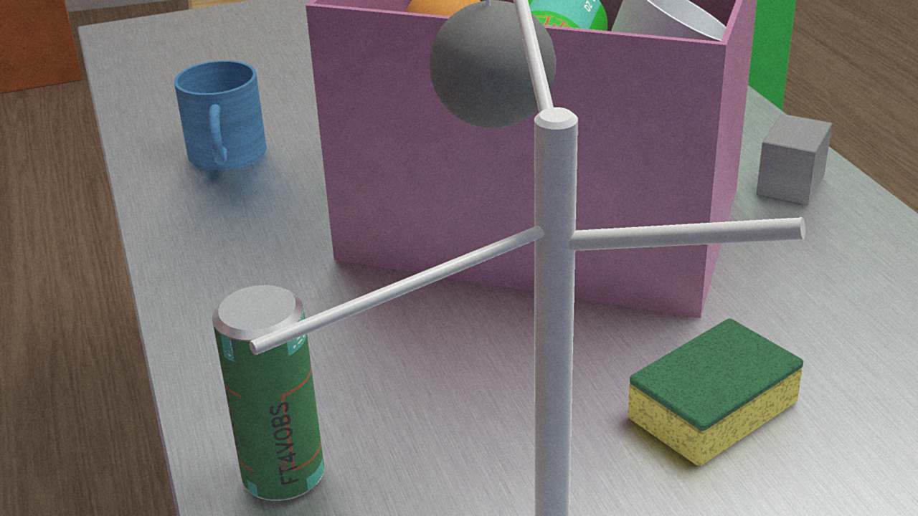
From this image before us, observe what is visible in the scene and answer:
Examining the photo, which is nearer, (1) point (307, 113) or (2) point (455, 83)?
(2) point (455, 83)

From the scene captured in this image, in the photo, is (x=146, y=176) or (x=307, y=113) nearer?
(x=146, y=176)

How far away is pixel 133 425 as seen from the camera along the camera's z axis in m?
1.79

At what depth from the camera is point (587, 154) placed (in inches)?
33.53

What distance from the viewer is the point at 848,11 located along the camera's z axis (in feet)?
9.97

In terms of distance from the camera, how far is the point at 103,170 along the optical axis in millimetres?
2469

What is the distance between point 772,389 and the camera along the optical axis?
78.0 cm

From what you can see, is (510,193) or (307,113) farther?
(307,113)

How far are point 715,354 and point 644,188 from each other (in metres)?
0.13

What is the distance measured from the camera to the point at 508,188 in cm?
88.8

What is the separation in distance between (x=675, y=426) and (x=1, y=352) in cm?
148.9

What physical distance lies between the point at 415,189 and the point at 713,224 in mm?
489

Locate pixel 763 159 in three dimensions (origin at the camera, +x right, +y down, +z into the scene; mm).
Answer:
(261, -84, 1022)

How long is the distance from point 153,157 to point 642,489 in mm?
616

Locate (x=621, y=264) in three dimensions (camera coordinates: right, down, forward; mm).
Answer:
(122, 5, 893)

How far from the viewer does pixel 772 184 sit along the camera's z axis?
3.379 ft

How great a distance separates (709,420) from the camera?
29.35 inches
